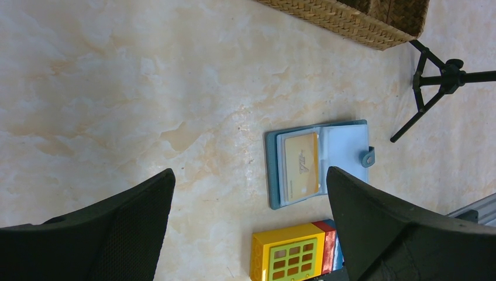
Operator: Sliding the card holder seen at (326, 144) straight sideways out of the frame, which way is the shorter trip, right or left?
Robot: right
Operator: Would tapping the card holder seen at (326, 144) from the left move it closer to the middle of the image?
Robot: no
